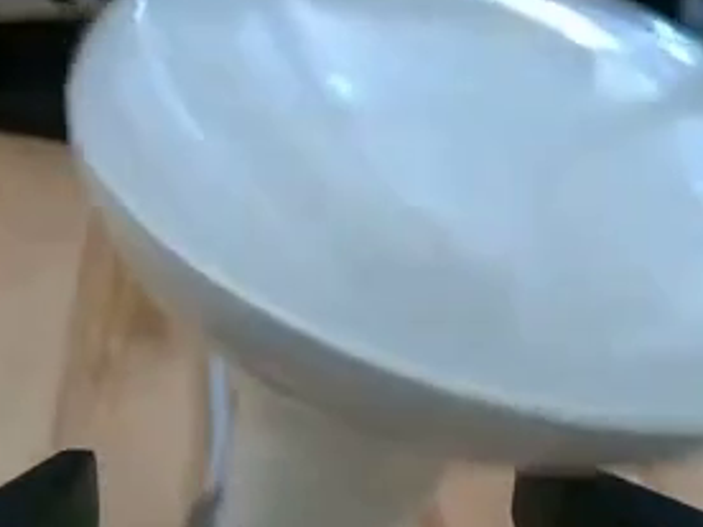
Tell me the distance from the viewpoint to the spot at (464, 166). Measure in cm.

It's roughly 8.0 centimeters from the lens.

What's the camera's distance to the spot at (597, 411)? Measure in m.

I'd estimate 0.069 meters.

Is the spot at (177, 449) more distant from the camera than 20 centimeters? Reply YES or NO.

YES

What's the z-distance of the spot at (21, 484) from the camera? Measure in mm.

It's about 86 millimeters away.

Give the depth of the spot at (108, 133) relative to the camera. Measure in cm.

Depth: 7.7 centimeters.

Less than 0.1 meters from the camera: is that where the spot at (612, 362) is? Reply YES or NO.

YES

